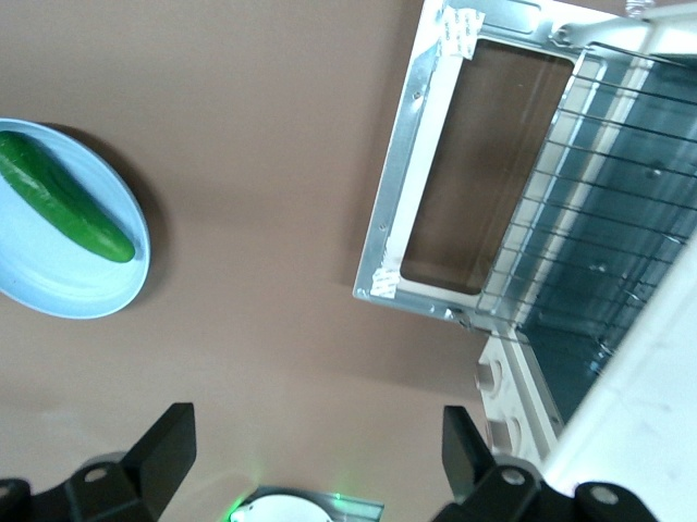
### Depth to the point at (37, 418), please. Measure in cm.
Approximately 62 centimeters

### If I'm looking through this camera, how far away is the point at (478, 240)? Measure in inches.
Approximately 17 inches

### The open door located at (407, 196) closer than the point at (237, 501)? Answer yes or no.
Yes

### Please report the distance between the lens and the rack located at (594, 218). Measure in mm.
Approximately 373 millimeters

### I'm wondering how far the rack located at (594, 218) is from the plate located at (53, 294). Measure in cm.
Approximately 59 centimeters

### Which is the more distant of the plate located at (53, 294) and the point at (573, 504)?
The plate located at (53, 294)

